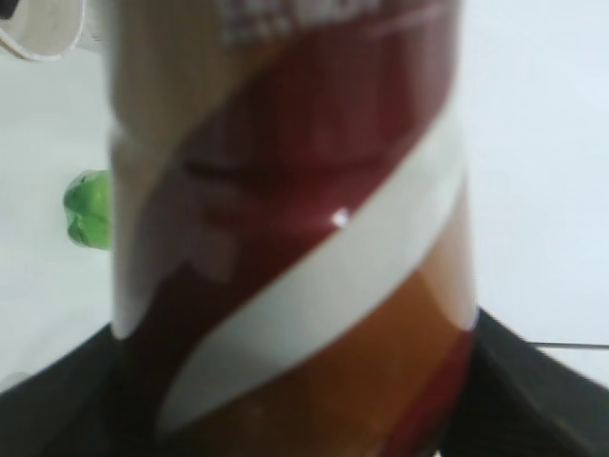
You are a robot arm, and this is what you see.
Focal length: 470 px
Not the pixel distance, the real one: how far is the point at (92, 362) from the point at (520, 129)? Use inches. A rough figure will do. Return JSON.
Answer:
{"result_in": 20}
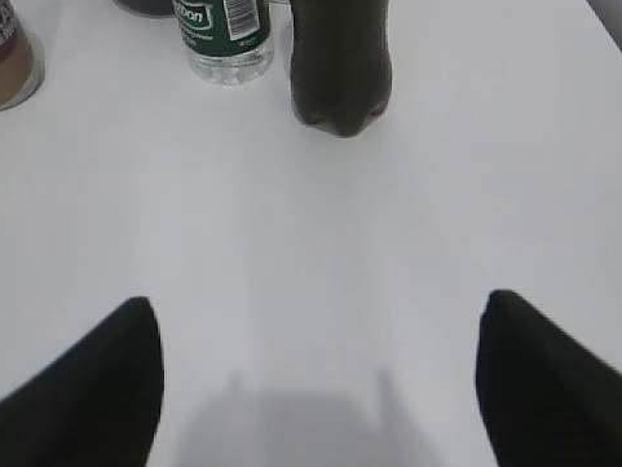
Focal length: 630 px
Not the pixel distance, the real one: how far is the point at (204, 259) from the point at (401, 230)? Use inches. A rough figure will do. Return JSON.
Answer:
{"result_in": 4}
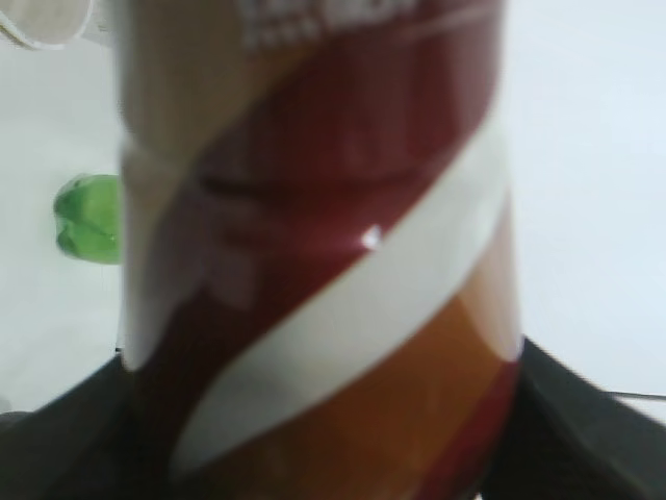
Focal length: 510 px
Not the pixel distance, the real one: how far is the point at (605, 343) from the point at (104, 84)? Use inches. A rough figure will do. Return JSON.
Answer:
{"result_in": 24}
